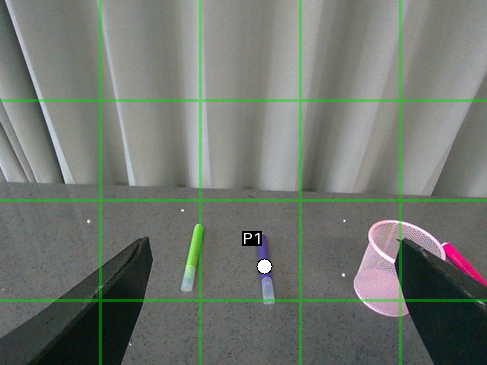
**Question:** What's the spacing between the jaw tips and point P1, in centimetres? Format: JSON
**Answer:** {"value_cm": 36.6}

